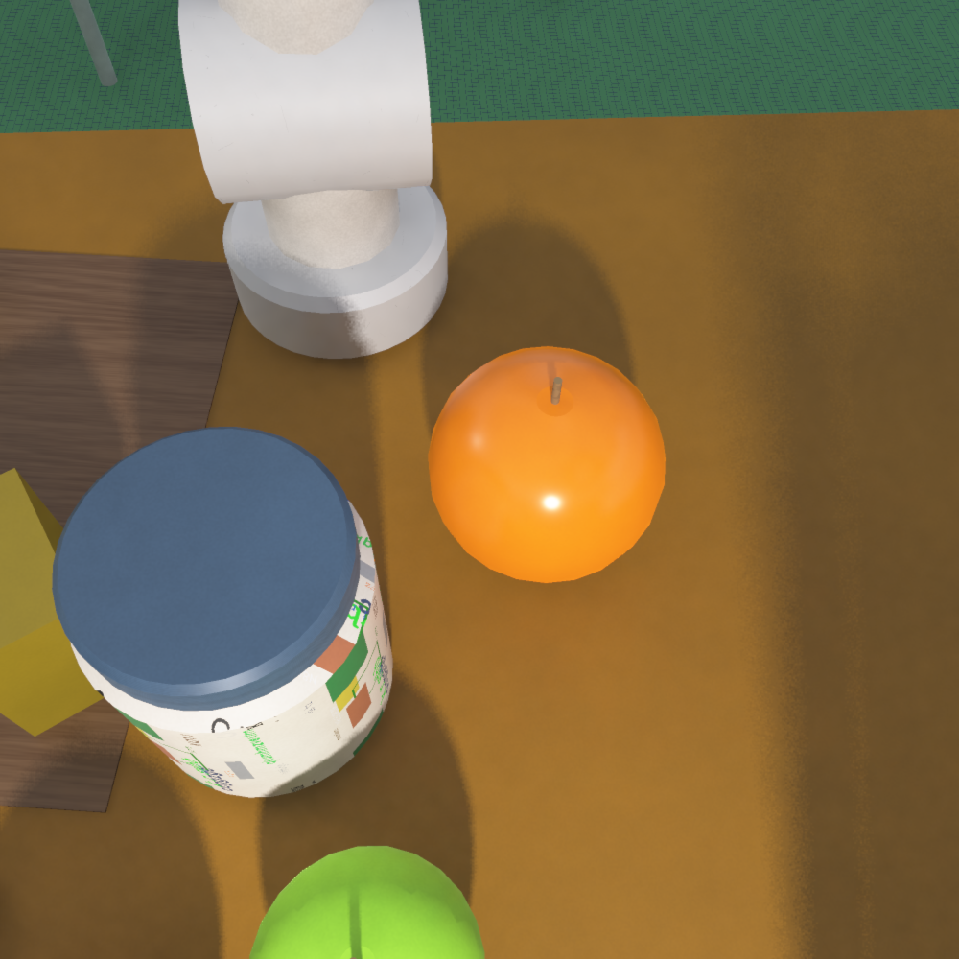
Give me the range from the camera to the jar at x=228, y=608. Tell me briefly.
211 mm.
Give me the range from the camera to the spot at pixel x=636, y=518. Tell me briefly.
279 mm.
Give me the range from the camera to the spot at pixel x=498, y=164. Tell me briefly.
429 mm.
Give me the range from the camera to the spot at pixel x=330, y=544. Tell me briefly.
219 mm.
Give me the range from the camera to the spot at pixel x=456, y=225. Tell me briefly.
408 mm.
